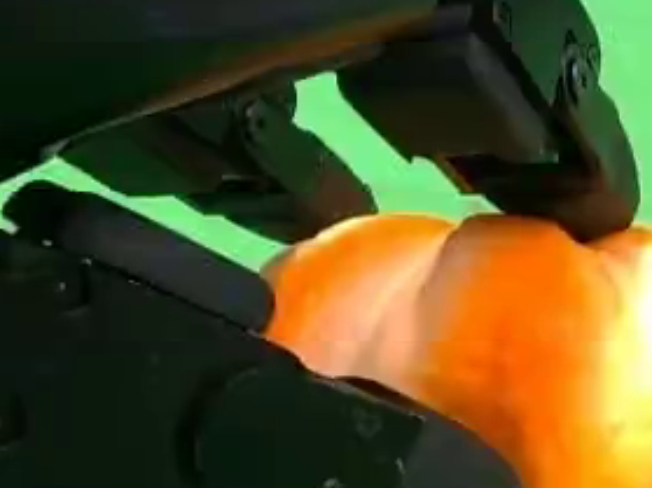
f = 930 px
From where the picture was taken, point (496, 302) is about 12.9 cm away.
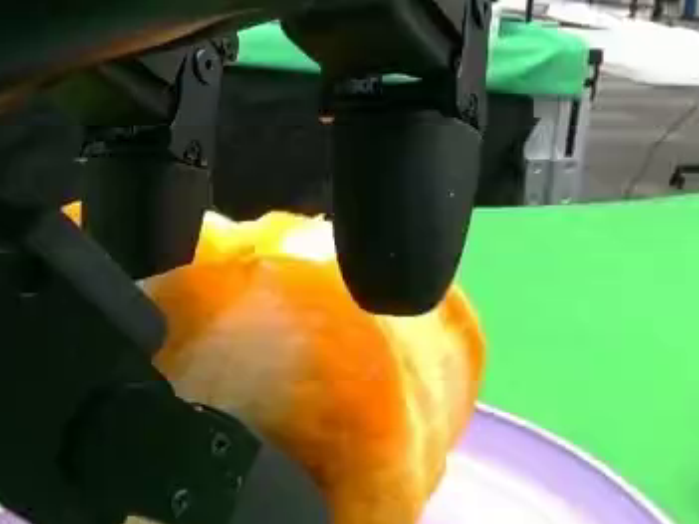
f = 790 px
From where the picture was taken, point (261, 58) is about 78.6 cm away.
